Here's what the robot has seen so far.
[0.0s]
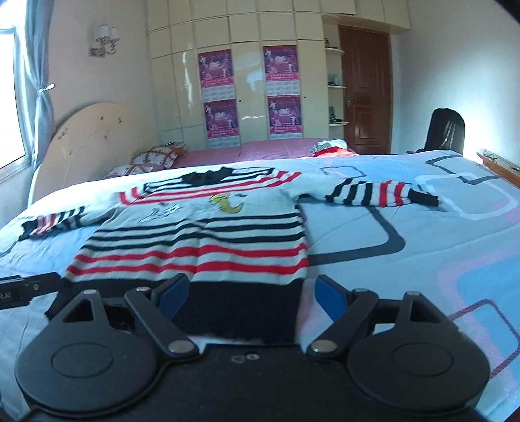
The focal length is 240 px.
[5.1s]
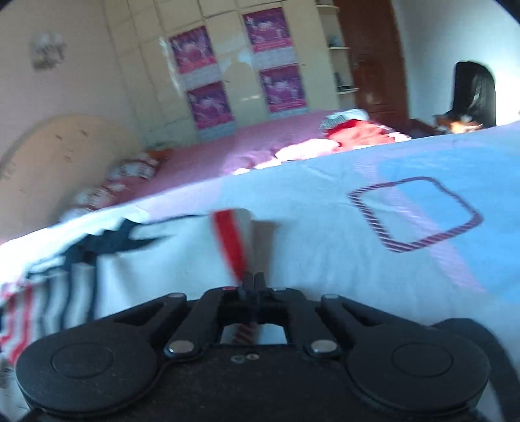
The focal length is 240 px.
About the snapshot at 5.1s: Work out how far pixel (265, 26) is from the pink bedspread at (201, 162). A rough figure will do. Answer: about 160 cm
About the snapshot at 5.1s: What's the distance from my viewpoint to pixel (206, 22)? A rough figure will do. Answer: about 175 cm
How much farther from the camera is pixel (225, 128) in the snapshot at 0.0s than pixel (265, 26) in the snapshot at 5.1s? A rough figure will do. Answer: 102 cm
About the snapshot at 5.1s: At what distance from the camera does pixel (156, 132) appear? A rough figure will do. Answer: about 240 cm
